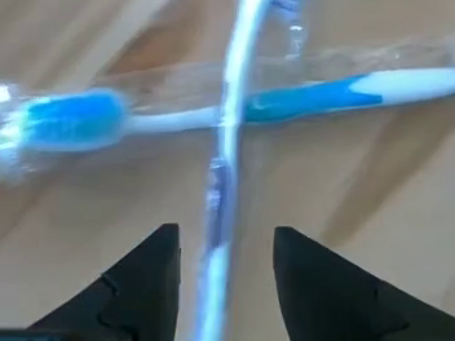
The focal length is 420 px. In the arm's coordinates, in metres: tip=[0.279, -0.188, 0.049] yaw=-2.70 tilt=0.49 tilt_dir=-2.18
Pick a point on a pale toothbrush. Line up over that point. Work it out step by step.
Pale toothbrush: at (221, 159)
Going straight down, the gripper lands at: (170, 219)
Offset right in the picture ~ 0.018 m
Offset up in the picture ~ 0.020 m
Picture right, in the arm's axes = (cos(yaw), sin(yaw)) = (cos(-2.70), sin(-2.70)) = (-0.904, -0.427)
Picture up, in the arm's axes = (-sin(yaw), cos(yaw)) = (0.427, -0.904)
Move = offset right * picture right + offset up * picture up = 0.018 * (-0.904, -0.427) + 0.020 * (0.427, -0.904) = (-0.008, -0.026) m
New position = tip + move = (0.279, -0.188) + (-0.008, -0.026) = (0.271, -0.214) m
Length of the move = sqrt((-0.008)**2 + (-0.026)**2) = 0.027 m
Already lined up (within 0.02 m)? 0.027 >= 0.02, so no
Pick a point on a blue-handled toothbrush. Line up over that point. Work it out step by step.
Blue-handled toothbrush: at (288, 102)
Going straight down, the gripper lands at: (170, 219)
Offset right in the picture ~ 0.040 m
Offset up in the picture ~ 0.040 m
Picture right, in the arm's axes = (cos(yaw), sin(yaw)) = (cos(-2.70), sin(-2.70)) = (-0.904, -0.427)
Picture up, in the arm's axes = (-sin(yaw), cos(yaw)) = (0.427, -0.904)
Move = offset right * picture right + offset up * picture up = 0.040 * (-0.904, -0.427) + 0.040 * (0.427, -0.904) = (-0.019, -0.053) m
New position = tip + move = (0.279, -0.188) + (-0.019, -0.053) = (0.260, -0.241) m
Length of the move = sqrt((-0.019)**2 + (-0.053)**2) = 0.056 m
Already lined up (within 0.02 m)? 0.056 >= 0.02, so no
